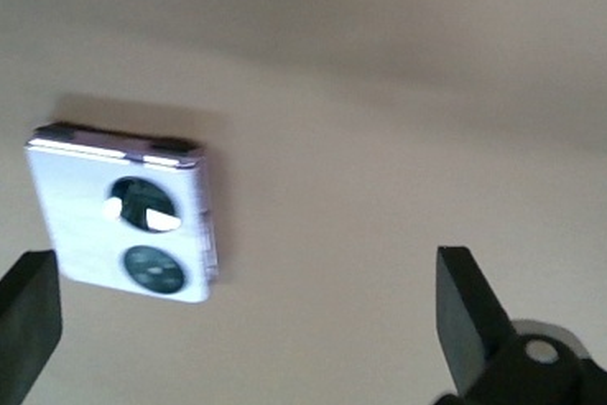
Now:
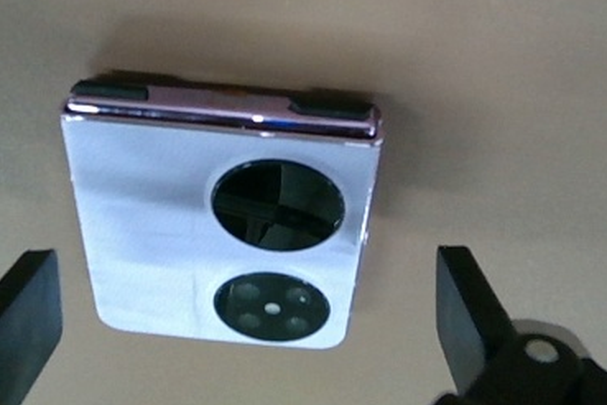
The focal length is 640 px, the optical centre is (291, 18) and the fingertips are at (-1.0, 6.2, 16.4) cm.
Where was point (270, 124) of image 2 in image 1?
[136, 158]
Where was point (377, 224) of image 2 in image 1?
[220, 216]
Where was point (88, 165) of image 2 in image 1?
[42, 176]
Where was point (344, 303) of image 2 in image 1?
[198, 271]
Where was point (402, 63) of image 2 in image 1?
[218, 122]
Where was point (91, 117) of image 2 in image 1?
[41, 149]
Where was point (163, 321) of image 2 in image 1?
[97, 275]
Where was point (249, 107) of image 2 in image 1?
[126, 147]
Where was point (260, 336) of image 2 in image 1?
[152, 289]
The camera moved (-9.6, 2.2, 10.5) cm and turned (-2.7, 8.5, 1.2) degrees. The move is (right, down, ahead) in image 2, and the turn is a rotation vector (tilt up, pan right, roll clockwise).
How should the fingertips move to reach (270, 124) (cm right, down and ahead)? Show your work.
Same point in image 1: (136, 158)
Lens distortion: small
With the camera's turn undone = (136, 158) rotated by (2.7, -8.5, -1.2) degrees = (36, 137)
Parallax in x = 36 - 270 = -234 px
Pixels from centre = 36 - 291 = -255 px
Depth = (focal length * move right - pixels from centre * move ahead) / parallax = (640 * (-9.6) - (-255) * 10.5) / (-234) = (-6144 - (-2677.5)) / (-234) = -3466.5 / (-234) = 14.8 cm
Right of the camera = (x - centre x) * depth / focal length = (270 - 291) * 14.8 / 640 = -0.5 cm
Down from the camera = (y - centre y) * depth / focal length = (124 - 18) * 14.8 / 640 = 2.5 cm
Offset = (right, down, depth) - fingertips = (-0.5, 2.5, 14.8) - (-1.0, 6.2, 16.4) = (0.5, -3.7, -1.6) cm
Between the fingers? no
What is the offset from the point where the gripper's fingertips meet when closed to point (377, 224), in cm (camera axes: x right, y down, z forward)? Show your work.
Same point in image 1: (220, 216)
Lens distortion: small
With the camera's turn undone = (220, 216) rotated by (2.7, -8.5, -1.2) degrees = (127, 191)
Parallax in x = 127 - 377 = -250 px
Pixels from centre = 127 - 291 = -164 px
Depth = (focal length * move right - pixels from centre * move ahead) / parallax = (640 * (-9.6) - (-164) * 10.5) / (-250) = (-6144 - (-1722)) / (-250) = -4422 / (-250) = 17.7 cm
Right of the camera = (x - centre x) * depth / focal length = (377 - 291) * 17.7 / 640 = 2.4 cm
Down from the camera = (y - centre y) * depth / focal length = (224 - 18) * 17.7 / 640 = 5.7 cm
Offset = (right, down, depth) - fingertips = (2.4, 5.7, 17.7) - (-1.0, 6.2, 16.4) = (3.4, -0.5, 1.3) cm
Between the fingers? maybe
